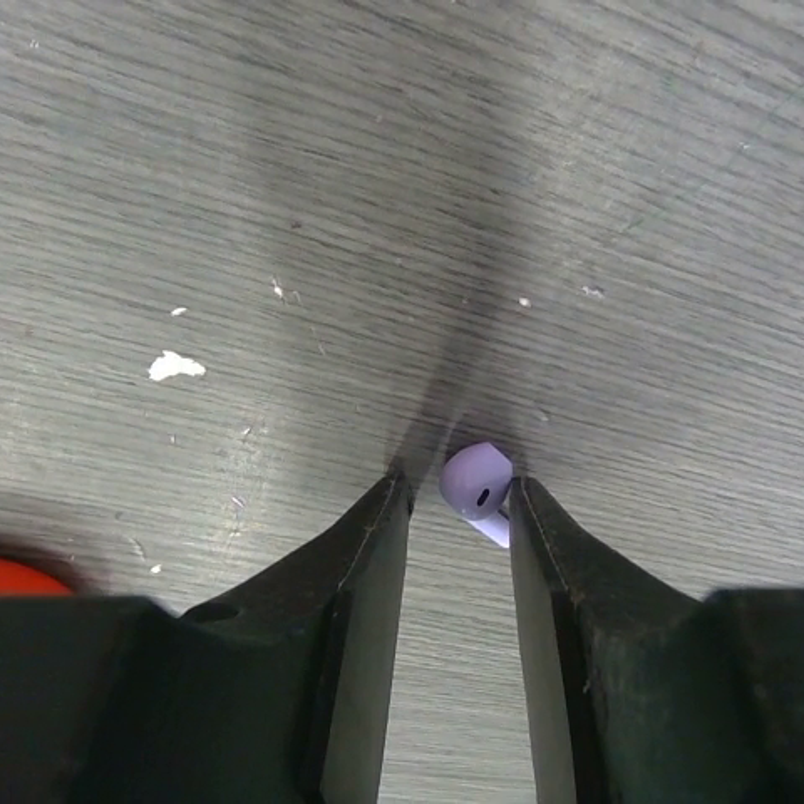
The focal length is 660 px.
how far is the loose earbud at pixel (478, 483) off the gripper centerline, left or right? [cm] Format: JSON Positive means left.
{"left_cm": -0.5}
